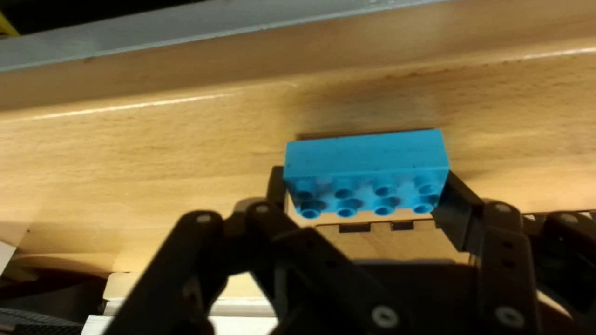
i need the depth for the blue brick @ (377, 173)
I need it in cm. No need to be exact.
14 cm
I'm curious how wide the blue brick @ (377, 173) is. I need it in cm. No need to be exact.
3 cm
